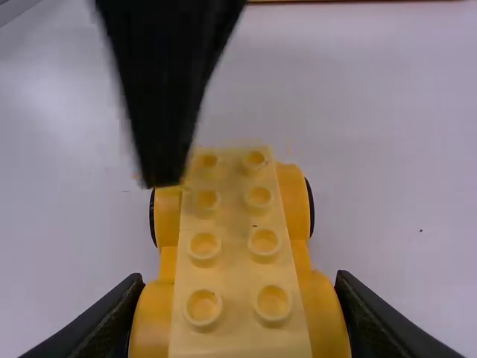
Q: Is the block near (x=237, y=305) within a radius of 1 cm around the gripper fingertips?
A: no
